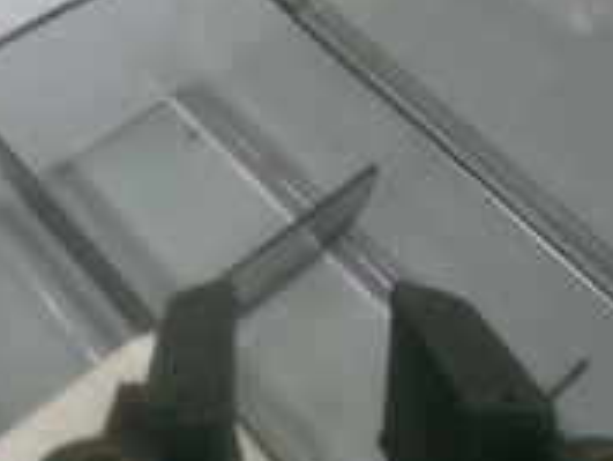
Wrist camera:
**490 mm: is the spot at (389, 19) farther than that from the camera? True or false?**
false

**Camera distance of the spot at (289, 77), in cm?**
18.0 cm

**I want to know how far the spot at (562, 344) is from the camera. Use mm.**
158 mm

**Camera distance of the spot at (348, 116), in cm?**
16.9 cm

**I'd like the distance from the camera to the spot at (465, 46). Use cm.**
22.0 cm

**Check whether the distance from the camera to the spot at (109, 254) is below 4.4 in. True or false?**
false

